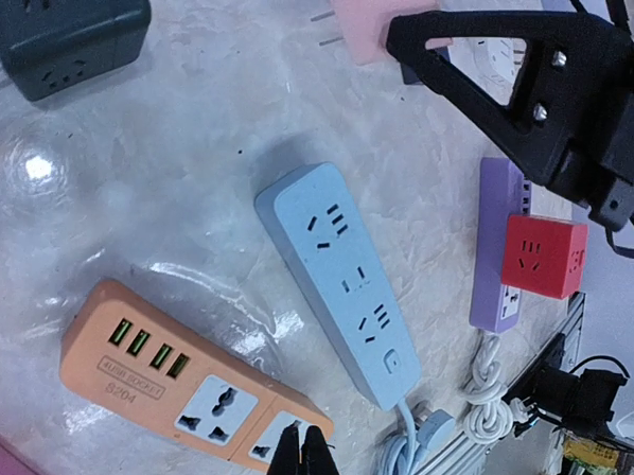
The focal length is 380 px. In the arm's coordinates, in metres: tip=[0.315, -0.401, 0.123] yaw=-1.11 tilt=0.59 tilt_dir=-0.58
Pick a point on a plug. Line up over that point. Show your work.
Plug: at (53, 45)
Going straight down, the gripper lands at: (195, 328)
Error right in the image ≈ -0.059 m
Error up in the image ≈ 0.122 m
Image right, in the arm's axes = (cos(yaw), sin(yaw)) = (cos(-1.11), sin(-1.11)) = (0.445, -0.896)
Image up, in the arm's axes = (-sin(yaw), cos(yaw)) = (0.896, 0.445)
Move = error right × image right + error up × image up = -0.059 × (0.445, -0.896) + 0.122 × (0.896, 0.445) = (0.083, 0.107) m
Target = tip + move = (0.315, -0.401) + (0.083, 0.107) = (0.398, -0.294) m
Length of the move = √(0.083² + 0.107²) = 0.135 m
Lined up to begin with (within 0.02 m)? 0.135 ≥ 0.02, so no
